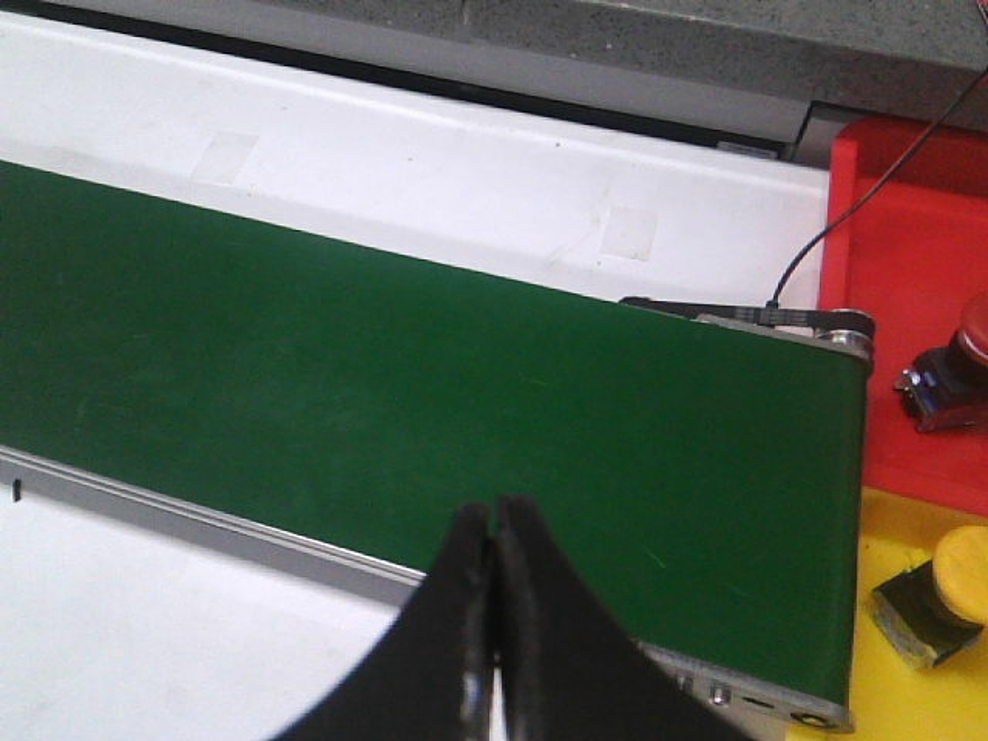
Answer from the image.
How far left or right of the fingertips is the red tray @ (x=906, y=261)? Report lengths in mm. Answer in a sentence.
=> The side offset from the fingertips to the red tray works out to 245 mm right.
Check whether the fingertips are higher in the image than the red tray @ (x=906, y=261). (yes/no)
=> No.
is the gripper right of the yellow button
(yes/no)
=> No.
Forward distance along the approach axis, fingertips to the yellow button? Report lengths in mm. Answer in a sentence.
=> Along the gripper's pointing direction, the yellow button lies ahead of the fingertips by 144 mm.
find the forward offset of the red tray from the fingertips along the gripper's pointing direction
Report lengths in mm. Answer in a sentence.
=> Ignoring sideways offset, the red tray is ahead of the fingertips along the approach axis by 338 mm.
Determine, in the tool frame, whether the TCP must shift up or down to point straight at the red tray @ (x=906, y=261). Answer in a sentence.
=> For pointing at the red tray @ (x=906, y=261), the required vertical shift in the tool frame is down.
